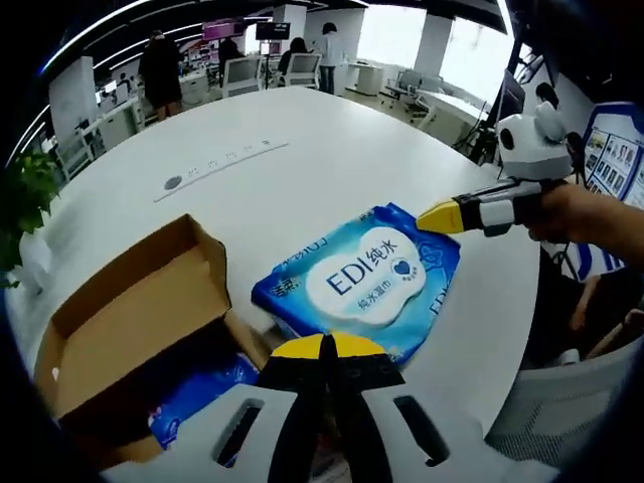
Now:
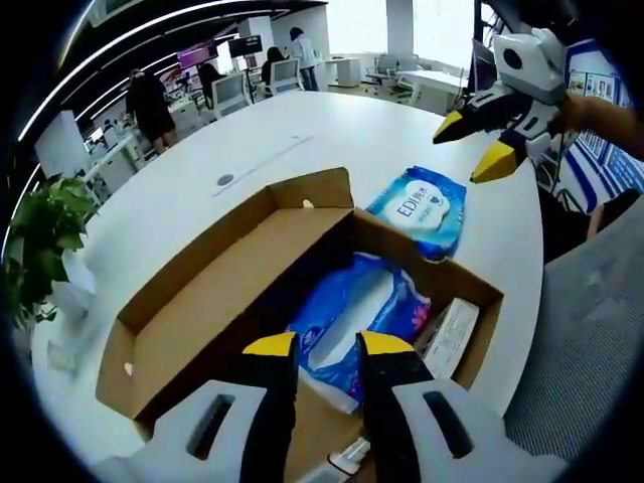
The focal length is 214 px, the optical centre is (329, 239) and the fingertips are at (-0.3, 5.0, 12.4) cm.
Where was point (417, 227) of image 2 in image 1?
[349, 319]
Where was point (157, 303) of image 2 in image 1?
[85, 313]
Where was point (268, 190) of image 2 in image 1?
[187, 220]
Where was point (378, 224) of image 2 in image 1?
[245, 345]
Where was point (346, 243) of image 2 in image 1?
[225, 342]
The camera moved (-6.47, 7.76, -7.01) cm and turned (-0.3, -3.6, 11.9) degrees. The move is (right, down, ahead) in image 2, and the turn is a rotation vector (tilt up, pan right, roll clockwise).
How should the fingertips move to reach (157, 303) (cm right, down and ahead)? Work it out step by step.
Same point in image 1: (85, 313)
Lens distortion: too large to triangulate
Estimated depth ≈ 20.0 cm
Right of the camera ≈ -22.3 cm
Down from the camera ≈ 8.2 cm
Offset = (right, down, depth) - fingertips = (-22.3, 8.2, 20.0) - (-0.3, 5.0, 12.4) = (-22.0, 3.2, 7.6) cm
Would the fingertips close on that exact spot? no
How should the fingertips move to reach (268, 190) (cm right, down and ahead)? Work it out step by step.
Same point in image 1: (187, 220)
Lens distortion: too large to triangulate
Estimated depth ≈ 28.9 cm
Right of the camera ≈ -8.7 cm
Down from the camera ≈ -7.0 cm
Offset = (right, down, depth) - fingertips = (-8.7, -7.0, 28.9) - (-0.3, 5.0, 12.4) = (-8.4, -12.0, 16.5) cm
Would the fingertips close on that exact spot? no
